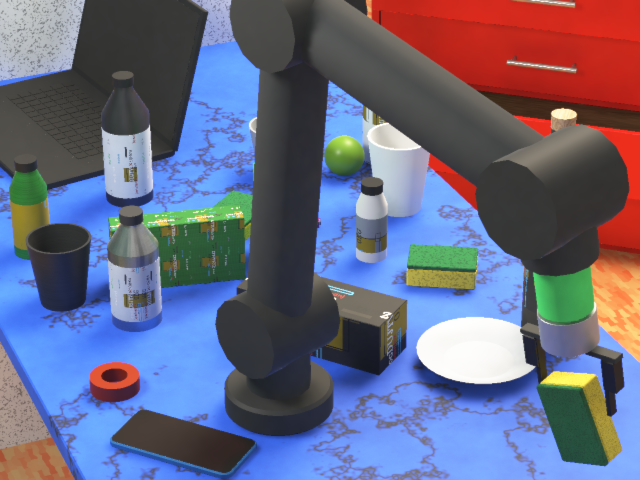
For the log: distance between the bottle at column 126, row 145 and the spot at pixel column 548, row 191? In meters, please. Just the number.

1.08

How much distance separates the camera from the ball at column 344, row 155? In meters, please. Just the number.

2.81

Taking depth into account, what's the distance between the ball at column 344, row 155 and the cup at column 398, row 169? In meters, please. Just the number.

0.14

